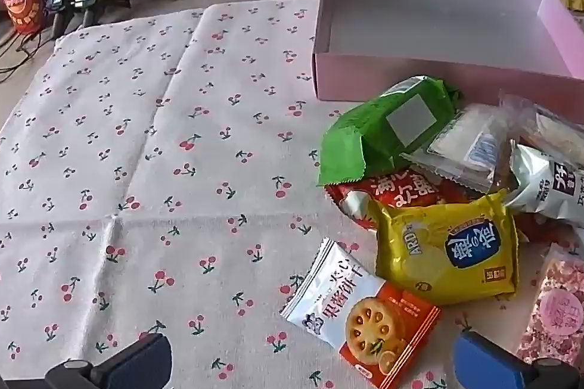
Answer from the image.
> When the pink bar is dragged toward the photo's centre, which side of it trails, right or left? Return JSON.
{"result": "right"}
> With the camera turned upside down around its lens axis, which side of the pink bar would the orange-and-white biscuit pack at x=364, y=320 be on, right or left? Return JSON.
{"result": "right"}
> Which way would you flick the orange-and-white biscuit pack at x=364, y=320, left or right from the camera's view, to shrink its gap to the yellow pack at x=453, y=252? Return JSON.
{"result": "right"}
